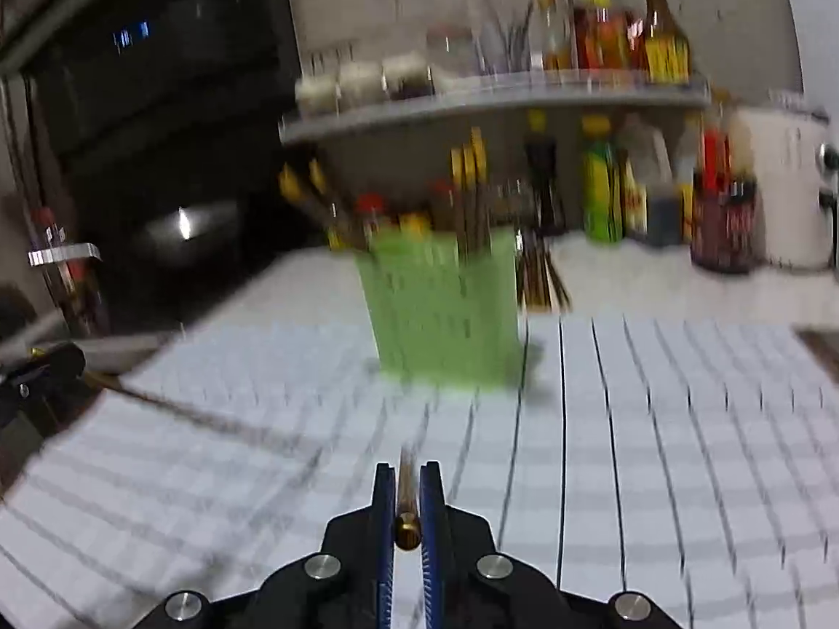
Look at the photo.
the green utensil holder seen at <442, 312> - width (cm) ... 14.0
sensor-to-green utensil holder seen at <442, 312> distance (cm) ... 39.5
